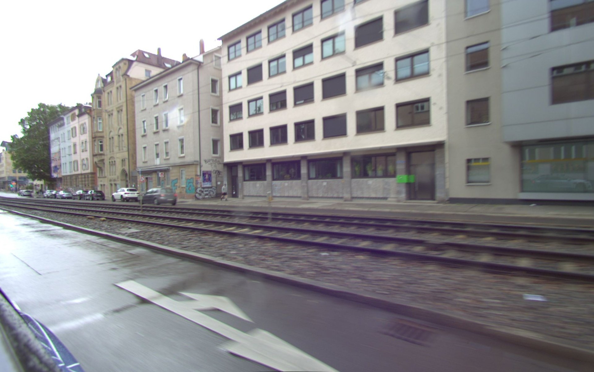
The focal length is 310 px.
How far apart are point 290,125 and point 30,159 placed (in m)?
82.7

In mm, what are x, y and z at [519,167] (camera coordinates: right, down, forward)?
(12010, -877, 16333)

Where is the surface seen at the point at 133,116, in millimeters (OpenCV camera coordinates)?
(-23252, -9671, 45192)

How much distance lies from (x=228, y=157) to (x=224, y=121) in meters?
3.74

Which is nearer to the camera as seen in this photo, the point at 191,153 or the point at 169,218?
the point at 169,218

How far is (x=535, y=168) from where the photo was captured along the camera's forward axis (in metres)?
16.0

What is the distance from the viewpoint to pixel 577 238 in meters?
7.16

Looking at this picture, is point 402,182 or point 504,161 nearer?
point 504,161

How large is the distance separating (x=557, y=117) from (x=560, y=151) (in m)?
3.34

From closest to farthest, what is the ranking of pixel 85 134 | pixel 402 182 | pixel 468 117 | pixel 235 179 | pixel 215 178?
pixel 468 117
pixel 402 182
pixel 235 179
pixel 215 178
pixel 85 134

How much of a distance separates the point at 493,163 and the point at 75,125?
69.1 m

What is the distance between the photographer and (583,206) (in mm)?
14368

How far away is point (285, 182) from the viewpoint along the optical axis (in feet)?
89.1

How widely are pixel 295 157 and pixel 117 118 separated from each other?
34.6 meters

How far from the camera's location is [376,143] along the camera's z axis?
21579 millimetres

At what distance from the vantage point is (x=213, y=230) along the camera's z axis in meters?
9.71

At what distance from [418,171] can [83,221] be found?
18.8 m

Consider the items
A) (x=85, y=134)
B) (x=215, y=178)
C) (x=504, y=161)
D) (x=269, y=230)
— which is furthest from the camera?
(x=85, y=134)

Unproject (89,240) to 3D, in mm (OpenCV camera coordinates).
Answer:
(-5775, 1518, 8783)

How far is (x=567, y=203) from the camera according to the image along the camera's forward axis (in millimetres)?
15119

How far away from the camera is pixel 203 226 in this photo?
11588mm

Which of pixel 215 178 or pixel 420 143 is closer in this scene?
pixel 420 143

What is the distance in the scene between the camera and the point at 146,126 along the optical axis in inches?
1599
